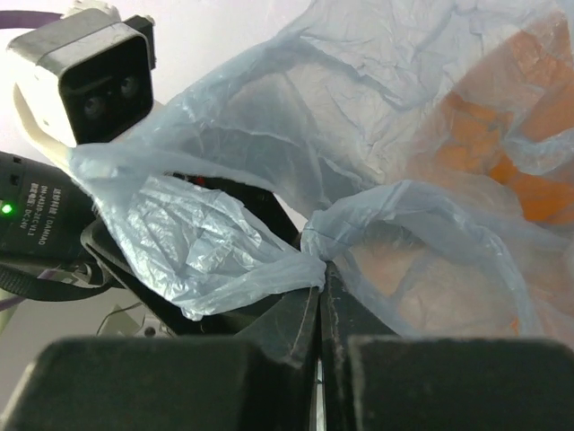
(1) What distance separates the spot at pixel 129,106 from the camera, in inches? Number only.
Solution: 7.0
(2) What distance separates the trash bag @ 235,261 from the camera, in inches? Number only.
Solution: 5.4
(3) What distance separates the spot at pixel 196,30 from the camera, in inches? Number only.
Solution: 23.0
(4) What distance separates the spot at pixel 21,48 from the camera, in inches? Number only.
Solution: 5.6
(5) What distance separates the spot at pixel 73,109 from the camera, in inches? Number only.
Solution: 6.1
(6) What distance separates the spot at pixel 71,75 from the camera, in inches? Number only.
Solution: 5.7
